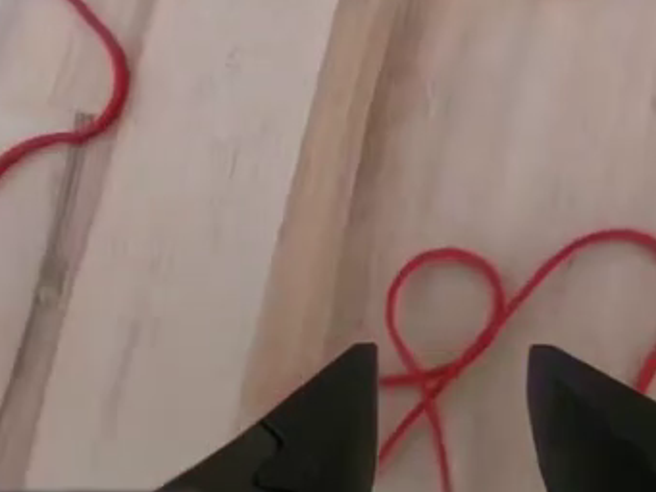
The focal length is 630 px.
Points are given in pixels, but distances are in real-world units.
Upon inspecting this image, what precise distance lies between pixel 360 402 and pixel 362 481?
0.041ft

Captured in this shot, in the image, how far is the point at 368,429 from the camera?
3.61 inches

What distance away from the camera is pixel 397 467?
13.1 cm

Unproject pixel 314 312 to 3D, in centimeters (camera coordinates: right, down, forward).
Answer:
(-0.3, 1.5, 13.7)

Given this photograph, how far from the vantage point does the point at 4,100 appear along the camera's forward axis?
6.18 inches

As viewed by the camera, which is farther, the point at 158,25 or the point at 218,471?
the point at 158,25

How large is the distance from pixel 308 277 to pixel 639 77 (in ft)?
0.272

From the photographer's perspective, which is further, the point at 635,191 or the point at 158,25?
the point at 158,25

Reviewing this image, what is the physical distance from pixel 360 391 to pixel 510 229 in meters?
0.060

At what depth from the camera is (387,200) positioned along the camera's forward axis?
13.6 centimetres

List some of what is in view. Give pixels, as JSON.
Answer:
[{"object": "twisted red band", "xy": [503, 318]}]

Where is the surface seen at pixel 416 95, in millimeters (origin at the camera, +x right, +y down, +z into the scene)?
(20, -33, 136)

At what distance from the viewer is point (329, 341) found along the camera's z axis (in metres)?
0.136

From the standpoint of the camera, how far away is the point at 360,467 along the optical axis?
8.6cm

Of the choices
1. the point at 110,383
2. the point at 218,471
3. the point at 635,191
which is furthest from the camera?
the point at 110,383

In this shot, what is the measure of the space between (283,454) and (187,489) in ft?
0.034

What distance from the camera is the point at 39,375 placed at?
5.89 inches

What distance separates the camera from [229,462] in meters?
0.067
